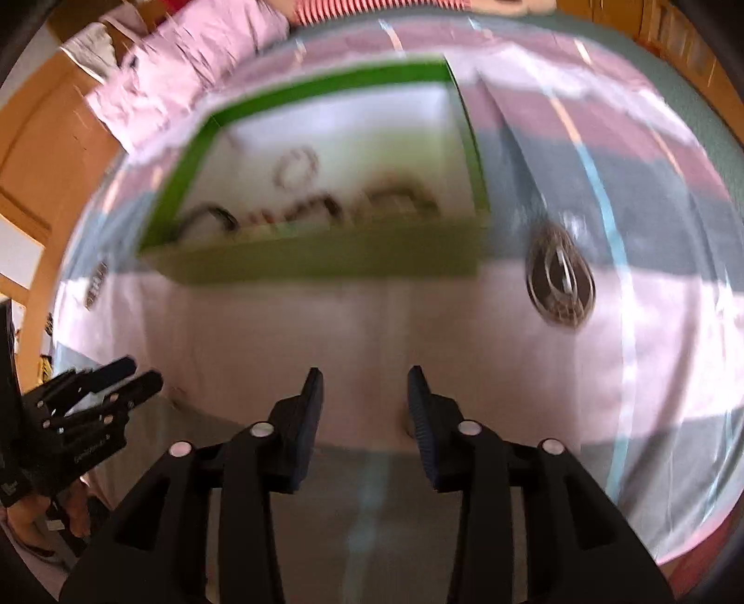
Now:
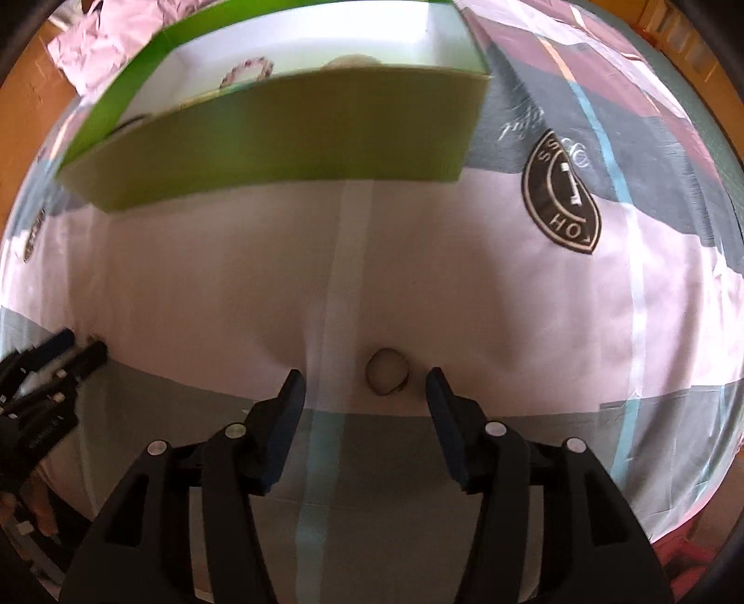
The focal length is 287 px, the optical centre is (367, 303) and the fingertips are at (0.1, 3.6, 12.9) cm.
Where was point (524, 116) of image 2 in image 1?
[530, 203]
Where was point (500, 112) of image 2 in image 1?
[510, 200]
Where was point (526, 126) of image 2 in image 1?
[531, 213]
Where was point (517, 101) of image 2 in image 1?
[525, 187]
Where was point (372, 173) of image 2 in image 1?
[403, 272]
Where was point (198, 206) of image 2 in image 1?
[264, 293]
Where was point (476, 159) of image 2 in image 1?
[489, 253]
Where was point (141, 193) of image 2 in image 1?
[212, 277]
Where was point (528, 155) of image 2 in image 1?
[532, 245]
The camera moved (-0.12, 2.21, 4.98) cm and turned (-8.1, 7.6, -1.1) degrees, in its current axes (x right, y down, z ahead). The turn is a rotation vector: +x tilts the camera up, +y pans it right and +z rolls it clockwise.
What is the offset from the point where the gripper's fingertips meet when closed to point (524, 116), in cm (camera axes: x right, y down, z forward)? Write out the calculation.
Same point in image 1: (530, 203)
Lens distortion: too large to triangulate
Depth ~ 13.7 cm
Right of the camera ~ 10.3 cm
Down from the camera ~ -12.3 cm
From the fingertips = (right, down, depth) - fingertips = (10.3, -12.3, 13.7) - (0.1, 3.6, 12.9) = (10.2, -15.9, 0.8) cm
Would closing now pinch that exact spot? no
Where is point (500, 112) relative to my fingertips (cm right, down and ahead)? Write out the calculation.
Same point in image 1: (510, 200)
Lens distortion: too large to triangulate
Depth ~ 14.9 cm
Right of the camera ~ 9.2 cm
Down from the camera ~ -13.1 cm
From the fingertips = (right, down, depth) - fingertips = (9.2, -13.1, 14.9) - (0.1, 3.6, 12.9) = (9.1, -16.7, 2.0) cm
Would closing now pinch that exact spot? no
